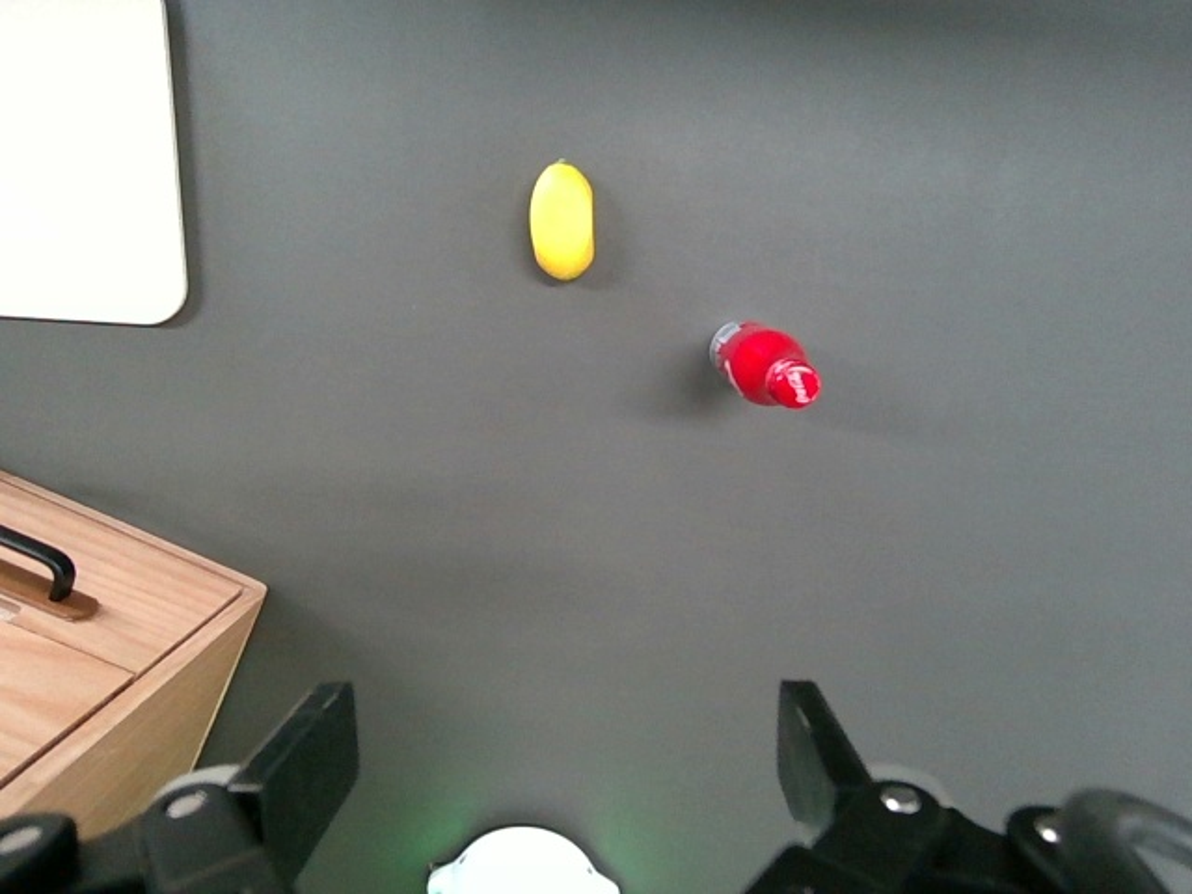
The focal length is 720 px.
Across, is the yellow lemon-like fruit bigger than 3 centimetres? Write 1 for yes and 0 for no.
1

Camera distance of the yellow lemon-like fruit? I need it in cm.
52.2 centimetres

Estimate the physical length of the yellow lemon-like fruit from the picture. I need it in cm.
8.4 centimetres

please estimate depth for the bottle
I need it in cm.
45.1 centimetres

